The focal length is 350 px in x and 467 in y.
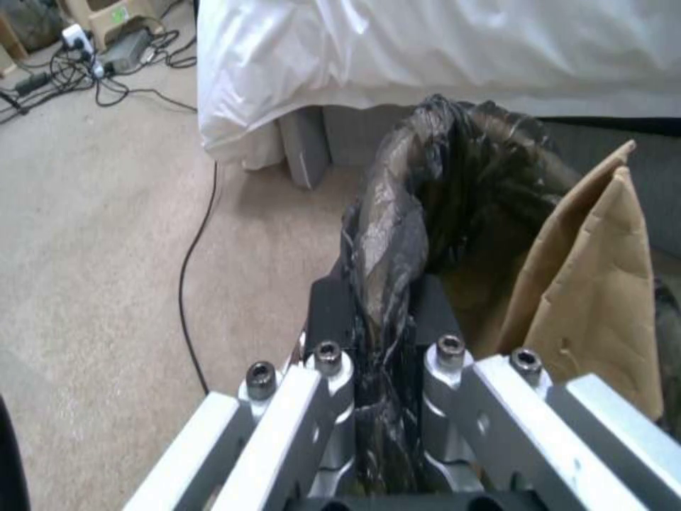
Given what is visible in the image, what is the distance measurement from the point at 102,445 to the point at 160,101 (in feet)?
3.516

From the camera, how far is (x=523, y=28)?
0.447 metres

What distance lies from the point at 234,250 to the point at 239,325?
0.575 feet

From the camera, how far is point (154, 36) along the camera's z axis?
1.770 m

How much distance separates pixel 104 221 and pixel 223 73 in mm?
568

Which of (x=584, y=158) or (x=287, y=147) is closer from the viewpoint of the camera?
(x=584, y=158)

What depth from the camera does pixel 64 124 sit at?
1.382m

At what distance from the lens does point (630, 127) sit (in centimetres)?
53.9

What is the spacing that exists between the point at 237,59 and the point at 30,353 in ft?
2.149

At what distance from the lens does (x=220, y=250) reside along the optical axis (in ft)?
2.734

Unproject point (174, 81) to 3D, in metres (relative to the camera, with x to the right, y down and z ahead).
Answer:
(-0.692, -0.568, 1.448)

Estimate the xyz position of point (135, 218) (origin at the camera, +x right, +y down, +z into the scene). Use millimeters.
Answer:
(-570, -90, 963)

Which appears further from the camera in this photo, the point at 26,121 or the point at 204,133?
the point at 26,121

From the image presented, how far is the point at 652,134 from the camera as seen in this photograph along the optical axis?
1.752 feet

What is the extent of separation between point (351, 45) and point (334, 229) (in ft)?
1.054

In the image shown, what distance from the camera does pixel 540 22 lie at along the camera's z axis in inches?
17.16

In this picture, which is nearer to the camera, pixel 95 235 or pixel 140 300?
pixel 140 300

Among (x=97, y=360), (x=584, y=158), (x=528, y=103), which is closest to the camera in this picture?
(x=528, y=103)

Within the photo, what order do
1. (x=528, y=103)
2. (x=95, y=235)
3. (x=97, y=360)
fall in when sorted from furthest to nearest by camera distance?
(x=95, y=235), (x=97, y=360), (x=528, y=103)

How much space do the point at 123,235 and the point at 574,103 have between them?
1017 millimetres

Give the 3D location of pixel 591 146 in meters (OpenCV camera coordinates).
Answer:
(0.441, -0.151, 0.603)

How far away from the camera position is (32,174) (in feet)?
3.908

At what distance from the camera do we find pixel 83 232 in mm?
961
